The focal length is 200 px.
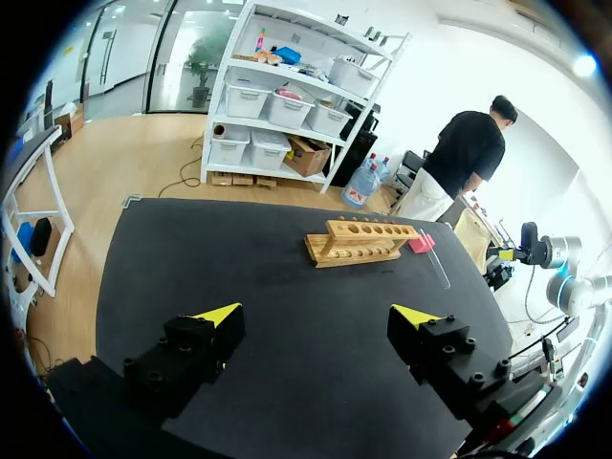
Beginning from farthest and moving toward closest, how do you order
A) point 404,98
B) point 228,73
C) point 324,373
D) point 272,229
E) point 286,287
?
1. point 404,98
2. point 228,73
3. point 272,229
4. point 286,287
5. point 324,373

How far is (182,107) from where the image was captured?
2.167 metres

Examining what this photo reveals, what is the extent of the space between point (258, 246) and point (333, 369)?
232 mm

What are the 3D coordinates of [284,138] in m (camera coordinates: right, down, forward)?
(-0.270, -0.831, 1.601)

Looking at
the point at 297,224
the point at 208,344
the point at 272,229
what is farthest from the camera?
the point at 297,224

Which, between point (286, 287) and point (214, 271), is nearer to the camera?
point (214, 271)

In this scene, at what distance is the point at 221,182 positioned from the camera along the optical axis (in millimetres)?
1507

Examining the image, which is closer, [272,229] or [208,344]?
[208,344]

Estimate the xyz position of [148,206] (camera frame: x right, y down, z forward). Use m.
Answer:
(-0.309, -0.051, 0.276)

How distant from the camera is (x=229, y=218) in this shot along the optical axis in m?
0.346

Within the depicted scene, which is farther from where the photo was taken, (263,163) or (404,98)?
(404,98)

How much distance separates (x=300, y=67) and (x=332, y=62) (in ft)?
1.447

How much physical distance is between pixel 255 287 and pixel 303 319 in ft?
0.281

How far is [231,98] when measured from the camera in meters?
1.005

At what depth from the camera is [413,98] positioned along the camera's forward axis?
1.766 m

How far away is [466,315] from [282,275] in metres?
0.550

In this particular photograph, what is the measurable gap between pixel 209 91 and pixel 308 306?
10.965ft

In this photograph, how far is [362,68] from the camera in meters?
1.063

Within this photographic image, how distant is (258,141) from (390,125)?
1.578 meters

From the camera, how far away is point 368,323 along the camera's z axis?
12.53 inches

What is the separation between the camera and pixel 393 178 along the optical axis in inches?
107.74

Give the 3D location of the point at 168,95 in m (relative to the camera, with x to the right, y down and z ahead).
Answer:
(-2.260, -2.135, 1.910)

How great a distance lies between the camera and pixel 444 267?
1.843 feet
